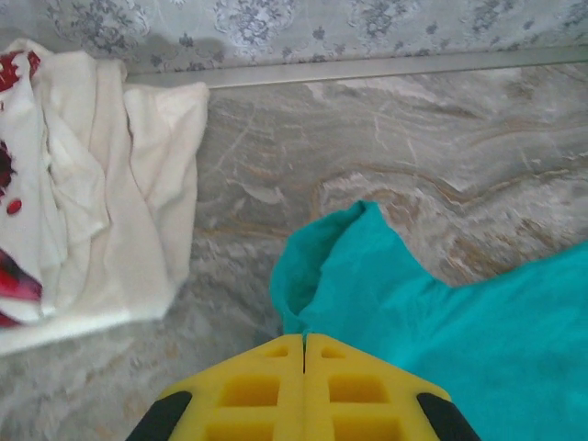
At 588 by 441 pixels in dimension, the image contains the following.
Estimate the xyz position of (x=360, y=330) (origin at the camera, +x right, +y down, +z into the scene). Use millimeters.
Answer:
(39, 68, 224)

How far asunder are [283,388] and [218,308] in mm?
173

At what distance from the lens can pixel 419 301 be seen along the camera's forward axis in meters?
0.24

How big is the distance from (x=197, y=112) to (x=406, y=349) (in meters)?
0.22

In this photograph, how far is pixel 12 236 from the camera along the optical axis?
0.19 metres

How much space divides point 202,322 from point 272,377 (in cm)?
16.7

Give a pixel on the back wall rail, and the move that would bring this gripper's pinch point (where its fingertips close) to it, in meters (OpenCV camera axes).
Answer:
[367, 69], offset (0.063, -0.176, 0.241)

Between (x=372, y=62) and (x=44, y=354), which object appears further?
(x=372, y=62)

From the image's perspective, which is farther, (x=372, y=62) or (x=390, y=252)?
(x=372, y=62)

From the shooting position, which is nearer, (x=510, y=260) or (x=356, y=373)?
(x=356, y=373)

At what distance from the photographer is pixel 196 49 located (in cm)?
30.3

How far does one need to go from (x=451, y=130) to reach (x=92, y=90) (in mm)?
290

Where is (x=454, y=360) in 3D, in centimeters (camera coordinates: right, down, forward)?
(10.3, 9.2, 23.6)

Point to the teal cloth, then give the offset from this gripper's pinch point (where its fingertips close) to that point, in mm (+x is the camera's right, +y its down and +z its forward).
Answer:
(441,312), offset (95, 27, 148)

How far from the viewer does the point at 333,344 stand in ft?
0.27

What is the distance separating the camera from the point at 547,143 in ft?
1.08

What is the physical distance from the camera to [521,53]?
0.38 m

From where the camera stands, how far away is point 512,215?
292 mm

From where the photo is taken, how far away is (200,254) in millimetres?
242
